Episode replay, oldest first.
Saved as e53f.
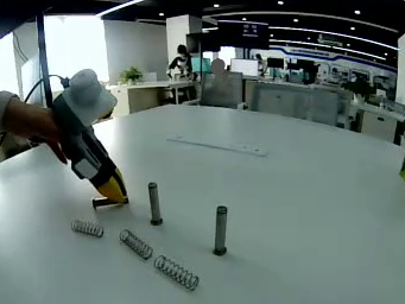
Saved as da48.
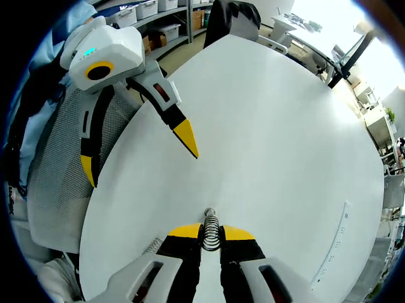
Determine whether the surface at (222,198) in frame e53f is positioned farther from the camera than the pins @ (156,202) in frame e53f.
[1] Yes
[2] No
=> [1]
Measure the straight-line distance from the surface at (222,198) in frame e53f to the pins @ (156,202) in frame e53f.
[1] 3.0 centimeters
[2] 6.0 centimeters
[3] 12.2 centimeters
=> [3]
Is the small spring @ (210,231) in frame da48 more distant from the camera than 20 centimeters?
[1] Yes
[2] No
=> [2]
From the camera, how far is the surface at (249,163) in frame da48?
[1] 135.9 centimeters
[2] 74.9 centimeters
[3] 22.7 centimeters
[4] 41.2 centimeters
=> [3]
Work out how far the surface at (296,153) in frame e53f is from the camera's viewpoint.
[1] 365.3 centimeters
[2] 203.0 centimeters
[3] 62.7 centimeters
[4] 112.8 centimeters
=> [3]
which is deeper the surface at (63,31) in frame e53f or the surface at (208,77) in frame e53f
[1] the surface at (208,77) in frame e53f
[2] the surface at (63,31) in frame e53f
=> [2]
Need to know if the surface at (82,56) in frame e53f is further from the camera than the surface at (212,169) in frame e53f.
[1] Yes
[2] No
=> [1]
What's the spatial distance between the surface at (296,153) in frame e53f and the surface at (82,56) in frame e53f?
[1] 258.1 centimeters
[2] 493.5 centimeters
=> [2]
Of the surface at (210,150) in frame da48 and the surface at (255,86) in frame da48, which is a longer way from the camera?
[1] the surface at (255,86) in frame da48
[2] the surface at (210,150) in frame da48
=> [1]
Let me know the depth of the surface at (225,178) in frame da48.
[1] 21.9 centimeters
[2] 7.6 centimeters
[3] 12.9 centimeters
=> [1]
